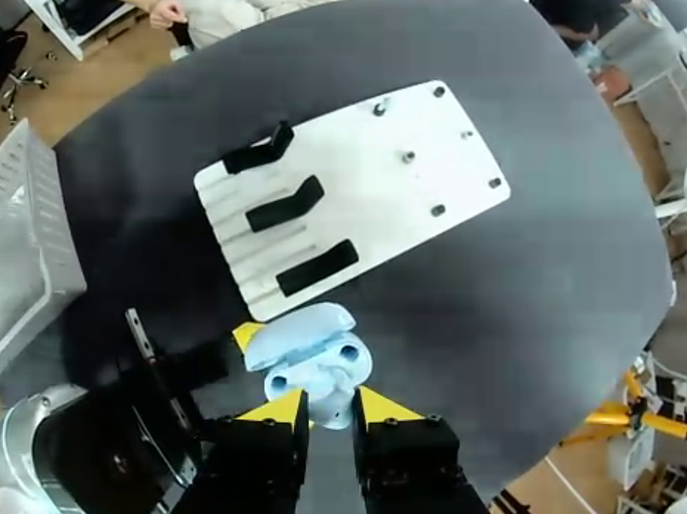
(1) how much further is pixel [247, 403] than the case at pixel [308, 353] from the cam
In centimetres, please. Digits only.
Solution: 13.6
(2) What's the camera's distance to pixel [565, 76]? In centimetres, please. Digits only.
Solution: 36.4
(3) Depth estimate for pixel [446, 297], please. In centimetres, please. Digits only.
Solution: 29.5
(4) Does pixel [322, 389] appear deeper in the image than pixel [210, 172]?
Solution: No
(5) Give me the range from the camera to pixel [523, 58]. In centimetres, please. Digits only.
Solution: 35.4
(6) Find the distance between pixel [545, 284] and the camera. In centimetres, please. Digits only.
Solution: 31.0
(7) Calculate the distance from the case at pixel [308, 353] to pixel [210, 172]. In centimetres, please. Digits only.
Solution: 22.9
